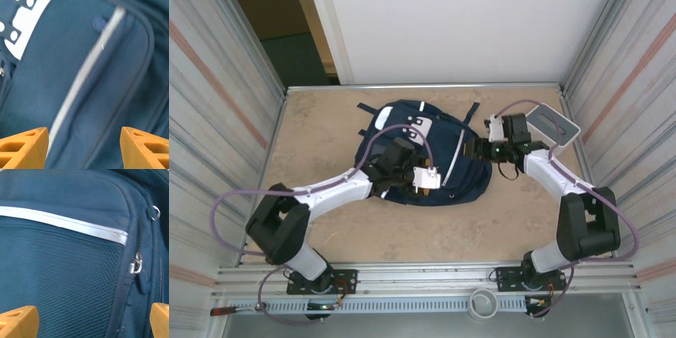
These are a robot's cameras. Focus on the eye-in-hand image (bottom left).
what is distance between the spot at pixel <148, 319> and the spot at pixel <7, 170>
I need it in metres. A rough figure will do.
0.20 metres
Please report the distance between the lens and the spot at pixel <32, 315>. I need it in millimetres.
88 millimetres
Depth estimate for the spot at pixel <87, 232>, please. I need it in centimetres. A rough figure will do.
12 centimetres
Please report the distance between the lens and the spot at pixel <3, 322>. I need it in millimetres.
73 millimetres
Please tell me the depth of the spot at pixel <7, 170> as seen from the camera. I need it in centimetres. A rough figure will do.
18 centimetres
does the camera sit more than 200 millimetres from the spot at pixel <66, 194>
no
